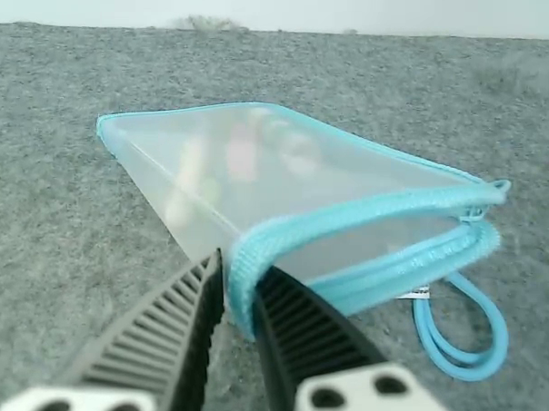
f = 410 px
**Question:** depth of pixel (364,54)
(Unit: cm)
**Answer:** 38.9

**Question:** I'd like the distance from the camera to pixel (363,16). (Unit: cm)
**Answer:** 40.3

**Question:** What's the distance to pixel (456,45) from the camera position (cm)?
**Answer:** 41.9

